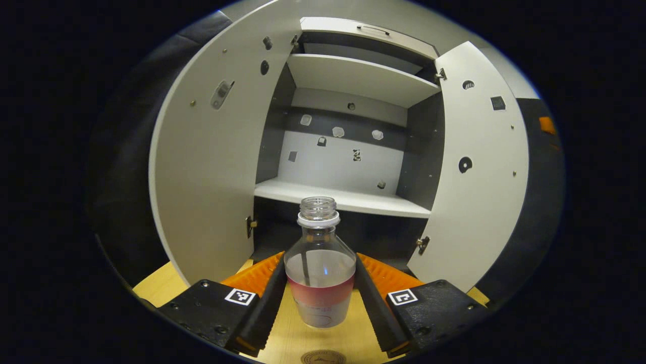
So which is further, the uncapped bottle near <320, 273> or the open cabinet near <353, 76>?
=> the open cabinet
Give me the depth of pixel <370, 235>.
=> 53.6 cm
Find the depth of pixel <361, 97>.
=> 57.3 cm
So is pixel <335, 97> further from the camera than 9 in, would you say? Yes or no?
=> yes
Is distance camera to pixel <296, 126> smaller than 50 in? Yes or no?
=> yes
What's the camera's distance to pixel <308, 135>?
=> 59.7 cm
